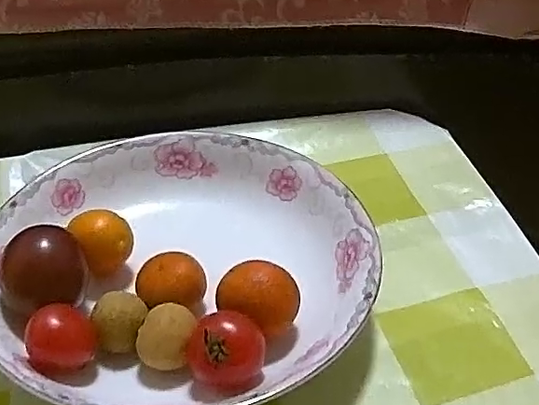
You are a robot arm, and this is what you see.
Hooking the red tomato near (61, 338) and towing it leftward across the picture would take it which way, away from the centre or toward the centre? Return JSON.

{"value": "away from the centre"}

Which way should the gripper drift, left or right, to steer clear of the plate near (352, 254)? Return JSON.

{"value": "left"}

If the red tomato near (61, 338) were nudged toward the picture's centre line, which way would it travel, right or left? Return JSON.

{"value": "right"}

